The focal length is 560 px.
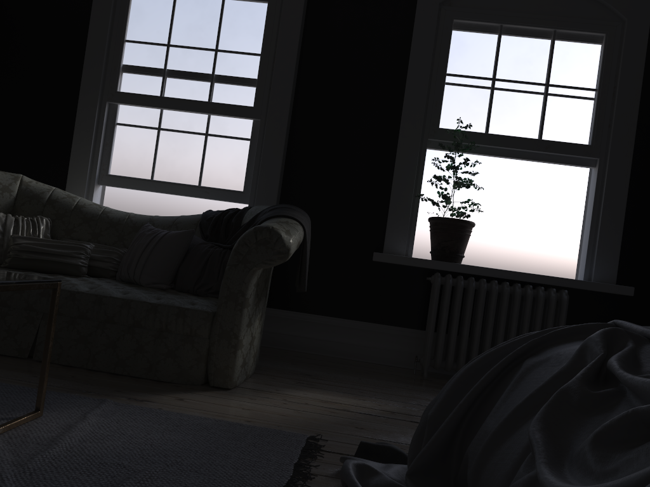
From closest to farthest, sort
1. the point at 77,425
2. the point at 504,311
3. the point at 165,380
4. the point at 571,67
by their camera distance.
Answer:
the point at 77,425 → the point at 165,380 → the point at 504,311 → the point at 571,67

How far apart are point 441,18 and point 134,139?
2.80 m

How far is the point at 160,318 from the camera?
3179 mm

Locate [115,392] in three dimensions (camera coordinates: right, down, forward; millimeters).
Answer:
(-1039, 684, 2786)

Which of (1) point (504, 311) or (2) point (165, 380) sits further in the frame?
(1) point (504, 311)

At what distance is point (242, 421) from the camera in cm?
260

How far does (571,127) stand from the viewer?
4544 mm

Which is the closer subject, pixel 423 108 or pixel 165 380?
pixel 165 380

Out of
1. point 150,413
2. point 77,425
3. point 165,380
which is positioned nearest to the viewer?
point 77,425

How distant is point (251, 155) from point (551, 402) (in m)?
3.83

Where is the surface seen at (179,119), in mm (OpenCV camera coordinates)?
(-1261, -1177, 4893)

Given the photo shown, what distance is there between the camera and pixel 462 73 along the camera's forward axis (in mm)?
4632

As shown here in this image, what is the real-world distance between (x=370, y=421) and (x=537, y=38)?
3456mm

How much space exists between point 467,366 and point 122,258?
8.91 ft

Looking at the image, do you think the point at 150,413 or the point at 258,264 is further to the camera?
the point at 258,264

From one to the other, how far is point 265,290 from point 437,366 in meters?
1.59

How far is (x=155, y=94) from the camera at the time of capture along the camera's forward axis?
15.9 ft

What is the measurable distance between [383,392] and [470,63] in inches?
109

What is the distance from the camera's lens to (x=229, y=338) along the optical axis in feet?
10.3

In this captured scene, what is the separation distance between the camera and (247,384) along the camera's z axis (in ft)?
10.9

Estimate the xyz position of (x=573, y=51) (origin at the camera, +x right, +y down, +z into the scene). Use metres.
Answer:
(2.01, -1.65, 4.56)

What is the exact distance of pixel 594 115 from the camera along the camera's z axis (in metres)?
4.52

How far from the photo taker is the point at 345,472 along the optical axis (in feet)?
6.18
